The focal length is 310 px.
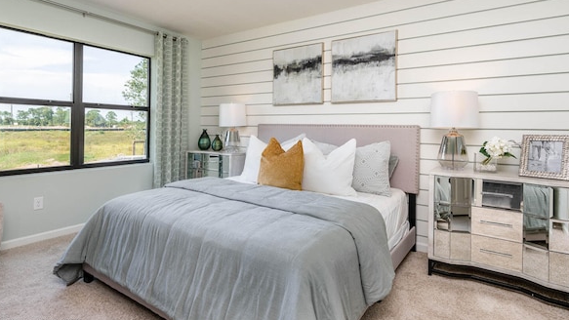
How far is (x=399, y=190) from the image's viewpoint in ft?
9.25

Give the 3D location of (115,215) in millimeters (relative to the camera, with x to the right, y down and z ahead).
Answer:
(-1110, 364, 2084)

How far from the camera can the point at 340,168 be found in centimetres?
257

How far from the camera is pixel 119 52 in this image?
378 centimetres

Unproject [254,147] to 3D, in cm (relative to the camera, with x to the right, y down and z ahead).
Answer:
(-30, -12, 316)

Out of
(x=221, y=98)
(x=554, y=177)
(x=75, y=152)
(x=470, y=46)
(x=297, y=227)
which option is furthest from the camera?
(x=221, y=98)

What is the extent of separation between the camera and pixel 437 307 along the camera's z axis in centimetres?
195

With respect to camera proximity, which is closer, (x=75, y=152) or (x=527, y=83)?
(x=527, y=83)

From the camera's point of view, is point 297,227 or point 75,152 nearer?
point 297,227

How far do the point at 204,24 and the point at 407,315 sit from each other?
373 cm

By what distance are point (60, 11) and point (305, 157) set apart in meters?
2.83

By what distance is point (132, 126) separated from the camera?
398 centimetres

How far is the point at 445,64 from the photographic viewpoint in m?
2.73

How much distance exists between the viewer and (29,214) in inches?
121

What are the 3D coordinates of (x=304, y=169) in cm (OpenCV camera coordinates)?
(17, 8, 266)

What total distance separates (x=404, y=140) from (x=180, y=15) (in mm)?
2817

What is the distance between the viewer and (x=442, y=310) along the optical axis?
192 cm

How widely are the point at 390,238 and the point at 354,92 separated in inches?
62.2

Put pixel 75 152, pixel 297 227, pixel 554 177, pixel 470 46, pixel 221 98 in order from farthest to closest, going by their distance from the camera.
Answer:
pixel 221 98, pixel 75 152, pixel 470 46, pixel 554 177, pixel 297 227

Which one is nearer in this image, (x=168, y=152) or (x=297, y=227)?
(x=297, y=227)

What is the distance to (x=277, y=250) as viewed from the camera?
1.38 metres

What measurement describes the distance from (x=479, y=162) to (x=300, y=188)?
1.54m

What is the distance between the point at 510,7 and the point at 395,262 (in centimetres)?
222
